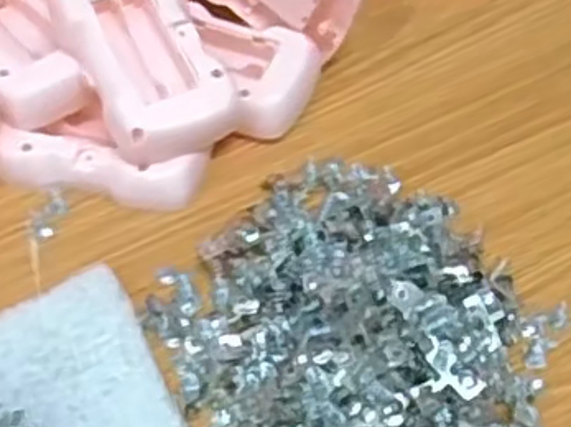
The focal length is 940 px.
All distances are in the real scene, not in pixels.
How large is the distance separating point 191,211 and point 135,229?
0.02 meters

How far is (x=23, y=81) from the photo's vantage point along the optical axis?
1.268 feet

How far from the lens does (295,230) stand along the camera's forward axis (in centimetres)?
36.7

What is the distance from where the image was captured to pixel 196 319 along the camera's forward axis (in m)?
0.35

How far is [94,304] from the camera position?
349 millimetres

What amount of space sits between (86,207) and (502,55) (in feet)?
0.69

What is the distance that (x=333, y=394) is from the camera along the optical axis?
0.32 m

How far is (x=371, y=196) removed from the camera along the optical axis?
1.240 ft

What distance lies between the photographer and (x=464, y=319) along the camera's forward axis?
0.34 meters

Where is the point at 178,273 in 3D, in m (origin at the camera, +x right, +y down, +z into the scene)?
(-0.041, 0.023, 0.366)

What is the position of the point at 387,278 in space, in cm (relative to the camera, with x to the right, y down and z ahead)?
(3.7, 2.4, 34.3)

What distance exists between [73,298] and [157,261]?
3.5 centimetres

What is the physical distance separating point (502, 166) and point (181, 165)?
13.9cm

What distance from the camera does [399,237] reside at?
14.29 inches

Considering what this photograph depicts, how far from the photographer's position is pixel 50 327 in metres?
0.34

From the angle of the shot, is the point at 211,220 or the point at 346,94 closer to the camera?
the point at 211,220

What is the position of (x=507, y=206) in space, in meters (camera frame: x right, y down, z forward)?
(0.094, -0.003, 0.395)

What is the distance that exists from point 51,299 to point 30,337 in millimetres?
17
